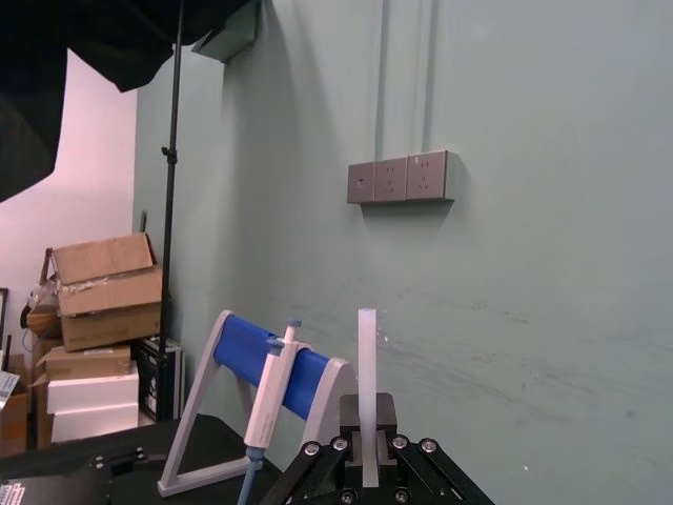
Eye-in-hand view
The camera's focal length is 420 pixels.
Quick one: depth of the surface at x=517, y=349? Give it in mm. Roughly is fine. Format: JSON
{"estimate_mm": 663}
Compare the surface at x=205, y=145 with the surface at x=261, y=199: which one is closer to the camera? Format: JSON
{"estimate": "surface at x=261, y=199"}
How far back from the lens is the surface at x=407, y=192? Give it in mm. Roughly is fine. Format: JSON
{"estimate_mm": 799}
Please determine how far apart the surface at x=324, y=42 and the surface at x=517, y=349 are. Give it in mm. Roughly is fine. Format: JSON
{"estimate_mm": 874}
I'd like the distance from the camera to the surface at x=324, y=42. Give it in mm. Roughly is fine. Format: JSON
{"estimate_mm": 1063}
